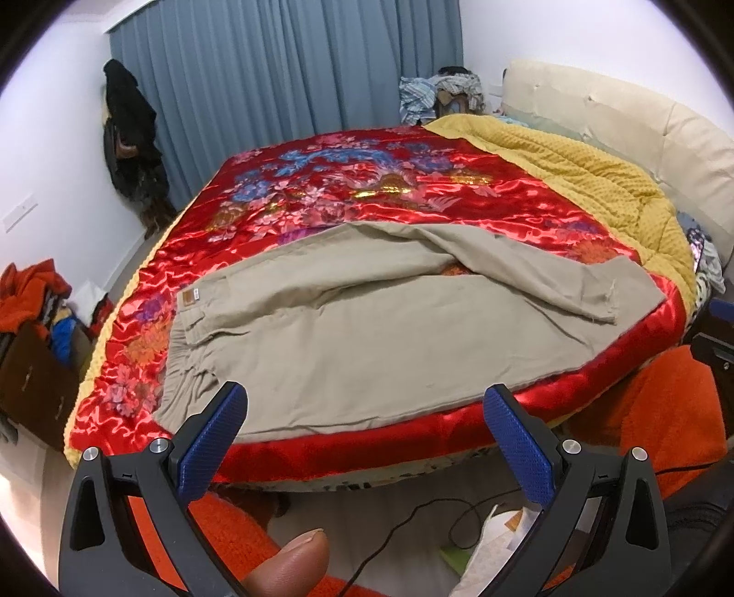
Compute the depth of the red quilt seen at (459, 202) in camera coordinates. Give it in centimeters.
That's 68.6 centimeters.
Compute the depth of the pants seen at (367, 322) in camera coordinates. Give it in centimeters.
That's 40.6 centimeters.
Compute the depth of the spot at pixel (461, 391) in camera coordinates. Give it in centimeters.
That's 30.0 centimeters.
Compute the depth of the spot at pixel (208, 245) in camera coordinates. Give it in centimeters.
That's 67.4 centimeters.
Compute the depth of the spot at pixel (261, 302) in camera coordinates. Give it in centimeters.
That's 43.3 centimeters.
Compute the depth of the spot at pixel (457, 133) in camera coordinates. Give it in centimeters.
That's 133.2 centimeters.
